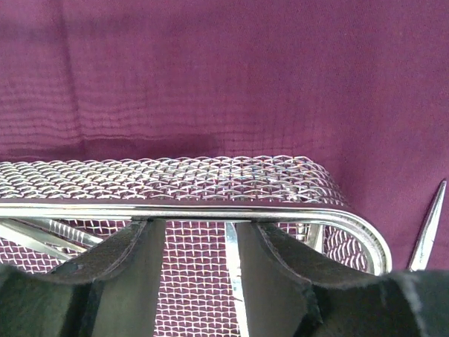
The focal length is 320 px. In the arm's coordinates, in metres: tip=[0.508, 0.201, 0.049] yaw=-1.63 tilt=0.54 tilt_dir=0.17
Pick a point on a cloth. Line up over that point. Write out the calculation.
Cloth: pixel (357, 79)
Spot straight below the gripper: (208, 179)
Gap right in the picture ≈ 0.070 m
Gap up in the picture ≈ 0.055 m
Picture right, in the arm's axes = (cos(yaw), sin(yaw)) = (cos(-1.63), sin(-1.63)) = (-0.059, -0.998)
Picture up, in the arm's axes = (-sin(yaw), cos(yaw)) = (0.998, -0.059)
Move = gap right × picture right + gap up × picture up = 0.070 × (-0.059, -0.998) + 0.055 × (0.998, -0.059) = (0.051, -0.073) m
Goal = tip + move = (0.508, 0.201) + (0.051, -0.073) = (0.559, 0.128) m
Length of the move = √(0.051² + (-0.073)²) = 0.089 m
Lined up before the move (within 0.02 m)? 0.089 ≥ 0.02, so no
